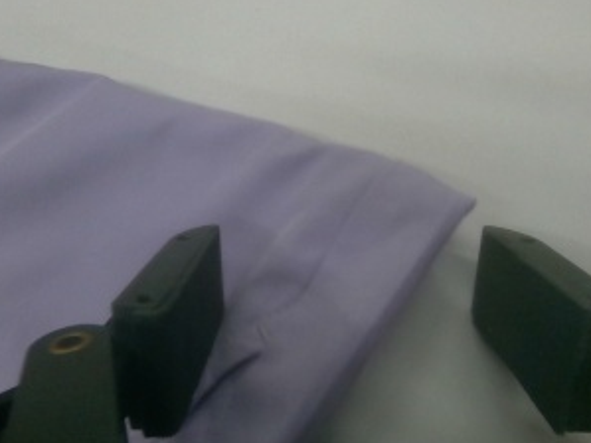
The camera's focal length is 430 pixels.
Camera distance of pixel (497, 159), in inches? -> Looks like 5.0 in.
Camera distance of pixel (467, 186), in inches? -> Looks like 4.9 in.
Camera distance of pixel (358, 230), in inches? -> Looks like 3.8 in.
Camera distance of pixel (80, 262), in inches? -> Looks like 4.4 in.
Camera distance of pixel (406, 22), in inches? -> Looks like 6.3 in.
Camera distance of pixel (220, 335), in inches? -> Looks like 3.6 in.
